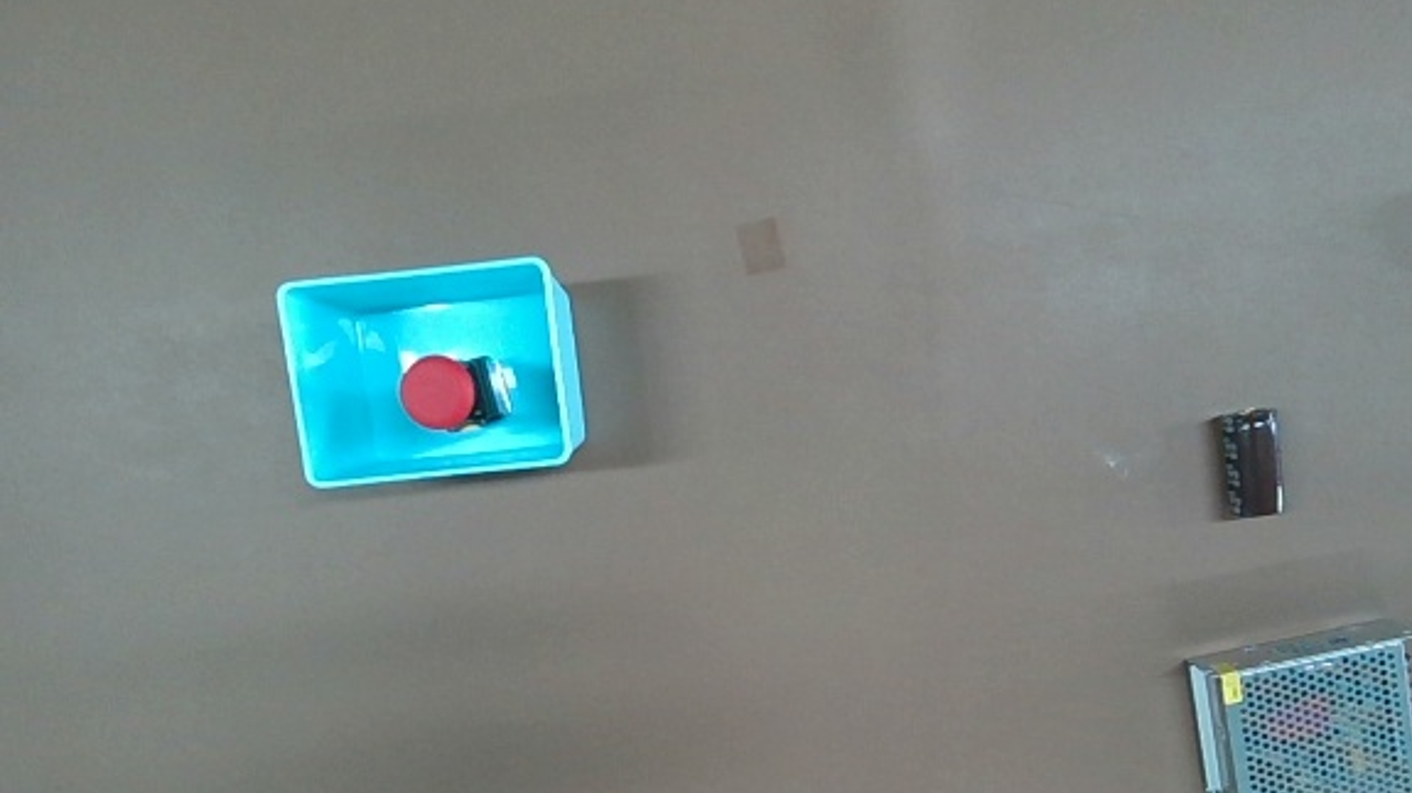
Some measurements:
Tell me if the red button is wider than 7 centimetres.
No
